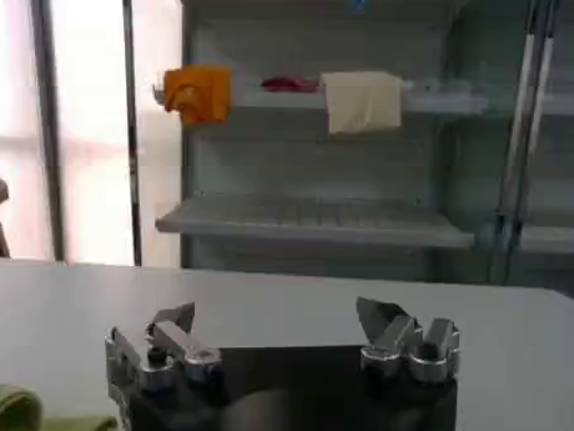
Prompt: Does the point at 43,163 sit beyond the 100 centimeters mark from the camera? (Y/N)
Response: Y.

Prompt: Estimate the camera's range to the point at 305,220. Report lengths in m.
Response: 1.246 meters from the camera.

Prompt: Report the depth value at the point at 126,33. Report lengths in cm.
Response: The depth is 99.7 centimeters.

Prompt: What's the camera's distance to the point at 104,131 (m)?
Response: Somewhere near 1.763 meters.

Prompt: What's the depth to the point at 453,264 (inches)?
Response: I'd say 56.9 inches.

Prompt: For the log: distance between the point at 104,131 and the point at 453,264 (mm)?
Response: Approximately 1501 millimeters.

